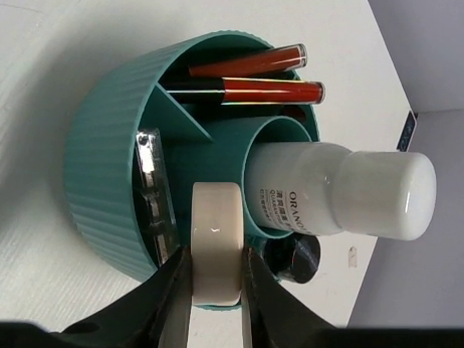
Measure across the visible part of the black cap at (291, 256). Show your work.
Actual span ≈ 3.4 cm
Endpoints: (264, 252), (319, 261)
Span in pixels = √((319 - 264)² + (261 - 252)²) = 56 px
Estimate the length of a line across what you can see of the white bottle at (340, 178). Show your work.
Actual span ≈ 3.7 cm
Endpoints: (337, 232), (342, 147)
Span in pixels = √((342 - 337)² + (232 - 147)²) = 85 px
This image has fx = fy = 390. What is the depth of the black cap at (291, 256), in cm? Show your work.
Depth = focal length · actual span / span in pixels = 390 · 3.4 / 56 = 23.7 cm
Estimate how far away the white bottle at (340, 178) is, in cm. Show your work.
Depth = focal length · actual span / span in pixels = 390 · 3.7 / 85 = 17.0 cm
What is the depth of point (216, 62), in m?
0.208
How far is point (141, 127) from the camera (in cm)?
19.8
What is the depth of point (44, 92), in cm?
22.4
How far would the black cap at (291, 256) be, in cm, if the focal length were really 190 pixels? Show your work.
Depth = focal length · actual span / span in pixels = 190 · 3.4 / 56 = 11.5 cm
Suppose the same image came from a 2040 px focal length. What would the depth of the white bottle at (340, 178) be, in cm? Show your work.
Depth = focal length · actual span / span in pixels = 2040 · 3.7 / 85 = 88.8 cm
